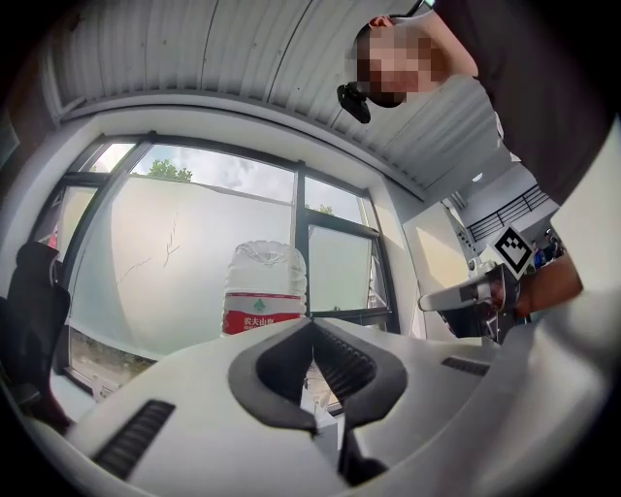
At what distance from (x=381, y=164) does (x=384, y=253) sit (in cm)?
108.7

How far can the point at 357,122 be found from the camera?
126.1 cm

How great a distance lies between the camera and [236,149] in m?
1.19

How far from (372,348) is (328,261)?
3.759 feet

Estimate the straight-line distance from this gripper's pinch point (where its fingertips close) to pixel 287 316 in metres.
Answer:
0.25

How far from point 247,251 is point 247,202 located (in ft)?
2.80

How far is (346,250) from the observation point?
1326 mm

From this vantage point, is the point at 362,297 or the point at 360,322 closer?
the point at 360,322

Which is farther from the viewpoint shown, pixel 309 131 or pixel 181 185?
pixel 309 131

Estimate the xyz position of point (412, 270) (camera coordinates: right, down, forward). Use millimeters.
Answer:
(876, 192, 1089)

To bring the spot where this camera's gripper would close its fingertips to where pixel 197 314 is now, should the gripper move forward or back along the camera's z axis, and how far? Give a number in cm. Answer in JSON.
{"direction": "forward", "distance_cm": 55.4}

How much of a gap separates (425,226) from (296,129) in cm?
147.1

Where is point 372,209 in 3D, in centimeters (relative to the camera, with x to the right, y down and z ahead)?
(73.1, -45.4, 161.2)

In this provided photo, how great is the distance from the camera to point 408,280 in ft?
3.67

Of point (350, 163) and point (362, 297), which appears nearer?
point (362, 297)

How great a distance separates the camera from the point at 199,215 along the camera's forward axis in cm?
86.7

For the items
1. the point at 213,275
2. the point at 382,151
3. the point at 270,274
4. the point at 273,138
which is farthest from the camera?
the point at 382,151

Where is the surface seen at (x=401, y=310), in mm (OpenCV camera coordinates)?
(807, 552, 1115)

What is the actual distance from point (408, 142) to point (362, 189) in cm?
87.1

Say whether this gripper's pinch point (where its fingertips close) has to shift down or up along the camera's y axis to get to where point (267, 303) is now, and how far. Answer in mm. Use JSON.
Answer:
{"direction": "down", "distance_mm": 72}

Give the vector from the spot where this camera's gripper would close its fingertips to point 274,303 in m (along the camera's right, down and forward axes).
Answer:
(-0.089, 0.073, 0.207)

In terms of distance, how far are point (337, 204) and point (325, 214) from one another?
383 millimetres

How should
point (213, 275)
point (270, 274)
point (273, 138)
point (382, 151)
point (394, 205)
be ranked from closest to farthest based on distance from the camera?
1. point (270, 274)
2. point (213, 275)
3. point (273, 138)
4. point (394, 205)
5. point (382, 151)

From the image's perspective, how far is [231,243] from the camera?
35.56 inches

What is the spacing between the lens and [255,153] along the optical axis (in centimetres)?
126.3

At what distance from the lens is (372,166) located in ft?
5.12

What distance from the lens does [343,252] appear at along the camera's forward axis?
1.30m
